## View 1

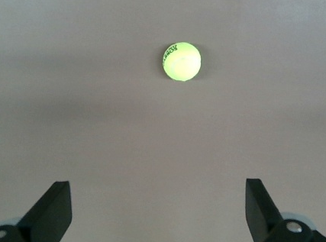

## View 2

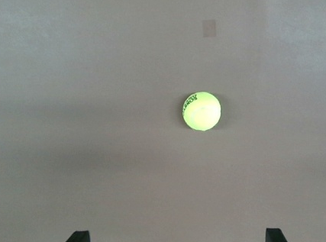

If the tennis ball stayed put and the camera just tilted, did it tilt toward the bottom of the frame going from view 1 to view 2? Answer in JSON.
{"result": "no"}
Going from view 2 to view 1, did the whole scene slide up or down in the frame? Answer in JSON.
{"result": "up"}
